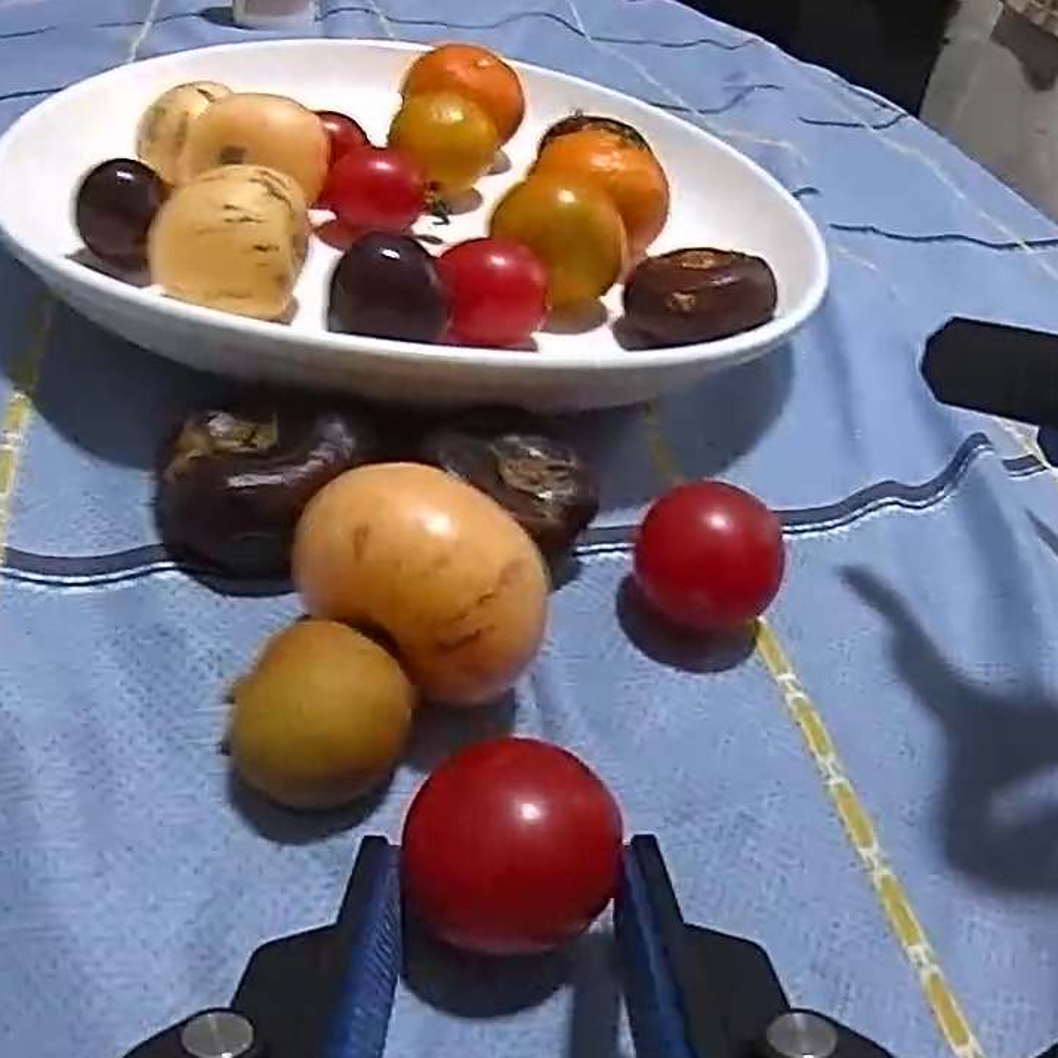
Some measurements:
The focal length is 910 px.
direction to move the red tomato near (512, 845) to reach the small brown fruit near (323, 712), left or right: left
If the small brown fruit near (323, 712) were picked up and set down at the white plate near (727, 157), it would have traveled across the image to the right.
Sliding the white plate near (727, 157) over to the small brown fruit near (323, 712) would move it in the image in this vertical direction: down.
